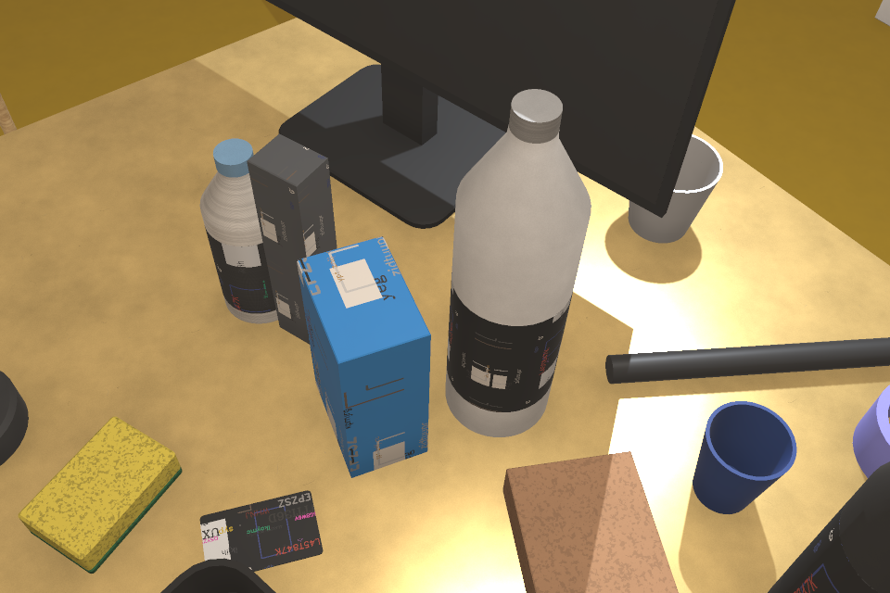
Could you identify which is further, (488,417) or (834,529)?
(488,417)

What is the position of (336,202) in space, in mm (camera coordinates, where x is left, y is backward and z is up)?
(110, -889, 95)

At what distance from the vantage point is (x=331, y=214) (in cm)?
68.0

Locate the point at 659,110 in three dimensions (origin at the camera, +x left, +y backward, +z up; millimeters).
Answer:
(-167, -685, 144)

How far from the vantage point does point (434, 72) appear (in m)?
0.830

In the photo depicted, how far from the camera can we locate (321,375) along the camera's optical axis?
694 millimetres

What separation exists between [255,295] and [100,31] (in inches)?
85.64

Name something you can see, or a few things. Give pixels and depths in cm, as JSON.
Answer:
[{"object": "cup", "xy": [744, 450], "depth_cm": 69.6}, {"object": "monitor", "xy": [491, 56], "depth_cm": 76.7}]

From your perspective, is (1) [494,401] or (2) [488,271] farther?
(1) [494,401]

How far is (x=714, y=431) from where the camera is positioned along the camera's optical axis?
0.677 meters

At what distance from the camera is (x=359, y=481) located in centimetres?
70.0

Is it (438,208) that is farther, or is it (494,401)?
(438,208)

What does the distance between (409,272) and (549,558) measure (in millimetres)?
314

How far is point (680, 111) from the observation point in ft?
2.208

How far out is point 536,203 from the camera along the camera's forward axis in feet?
1.750

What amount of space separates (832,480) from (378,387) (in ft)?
1.255

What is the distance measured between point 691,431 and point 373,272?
310 millimetres

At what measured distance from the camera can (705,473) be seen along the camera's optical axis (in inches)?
26.17
